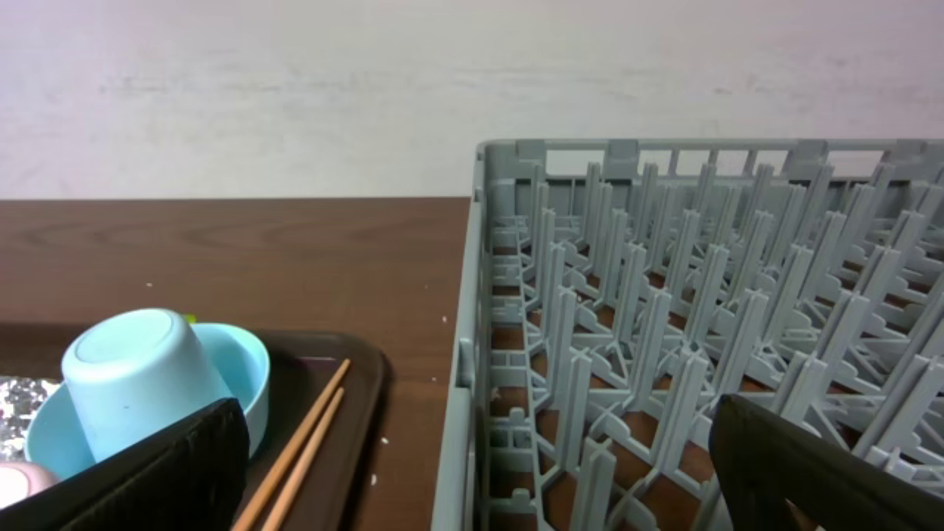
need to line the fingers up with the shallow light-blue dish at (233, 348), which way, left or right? left
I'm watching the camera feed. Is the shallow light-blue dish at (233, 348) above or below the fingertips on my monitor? above
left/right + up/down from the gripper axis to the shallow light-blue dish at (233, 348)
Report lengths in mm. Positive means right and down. (-152, 106)
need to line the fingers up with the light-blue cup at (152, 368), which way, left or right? left
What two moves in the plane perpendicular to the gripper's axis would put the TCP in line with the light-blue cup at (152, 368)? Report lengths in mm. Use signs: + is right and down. (-155, 72)
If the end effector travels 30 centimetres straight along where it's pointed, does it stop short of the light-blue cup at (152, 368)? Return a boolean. false
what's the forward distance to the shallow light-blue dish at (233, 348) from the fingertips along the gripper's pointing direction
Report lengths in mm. 183
